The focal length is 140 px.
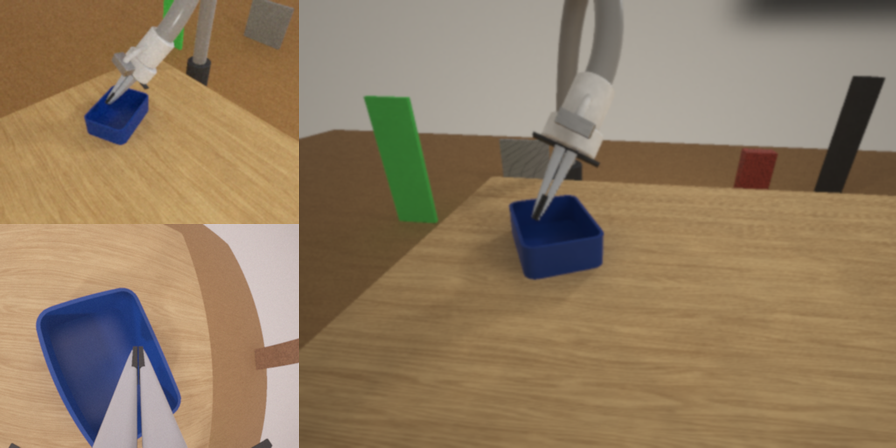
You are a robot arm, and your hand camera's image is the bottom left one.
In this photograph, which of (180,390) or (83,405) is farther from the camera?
(180,390)

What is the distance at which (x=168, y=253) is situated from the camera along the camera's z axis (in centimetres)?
31.5

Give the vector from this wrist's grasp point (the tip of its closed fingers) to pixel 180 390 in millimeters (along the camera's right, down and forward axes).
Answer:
(70, 78, 84)

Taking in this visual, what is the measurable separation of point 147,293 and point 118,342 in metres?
0.110

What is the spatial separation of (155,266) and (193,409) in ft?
1.027

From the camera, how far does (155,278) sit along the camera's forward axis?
0.268 m

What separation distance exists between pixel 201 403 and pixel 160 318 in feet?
0.642

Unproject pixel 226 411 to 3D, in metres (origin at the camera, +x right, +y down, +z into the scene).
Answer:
(1.177, 1.121, 1.618)

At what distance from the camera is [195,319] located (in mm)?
294

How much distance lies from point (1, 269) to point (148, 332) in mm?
289

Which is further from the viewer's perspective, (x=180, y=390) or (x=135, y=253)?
(x=135, y=253)

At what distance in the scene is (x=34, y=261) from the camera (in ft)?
0.503

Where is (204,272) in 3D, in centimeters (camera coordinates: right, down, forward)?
(97.4, -109.9, 210.5)

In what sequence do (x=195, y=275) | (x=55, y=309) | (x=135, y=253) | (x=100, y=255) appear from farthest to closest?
(x=195, y=275) → (x=135, y=253) → (x=100, y=255) → (x=55, y=309)

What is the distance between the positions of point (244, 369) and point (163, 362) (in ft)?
8.797

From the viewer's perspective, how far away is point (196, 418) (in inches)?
9.31

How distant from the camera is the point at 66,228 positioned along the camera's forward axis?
19.4 centimetres

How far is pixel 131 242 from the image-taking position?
264mm

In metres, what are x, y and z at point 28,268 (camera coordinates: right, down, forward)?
(-0.203, -0.117, 0.146)

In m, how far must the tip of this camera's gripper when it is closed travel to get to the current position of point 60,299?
0.142

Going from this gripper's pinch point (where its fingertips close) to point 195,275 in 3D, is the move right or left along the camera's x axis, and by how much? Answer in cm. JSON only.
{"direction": "right", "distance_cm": 14.3}

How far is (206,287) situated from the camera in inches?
78.86

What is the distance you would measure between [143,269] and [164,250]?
118 millimetres

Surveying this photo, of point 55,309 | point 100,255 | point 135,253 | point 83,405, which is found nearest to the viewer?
point 55,309

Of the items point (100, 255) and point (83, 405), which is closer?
point (83, 405)

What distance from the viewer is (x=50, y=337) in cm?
15.0

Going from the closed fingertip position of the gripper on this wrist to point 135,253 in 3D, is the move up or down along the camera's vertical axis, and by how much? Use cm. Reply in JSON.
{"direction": "up", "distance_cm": 19.8}
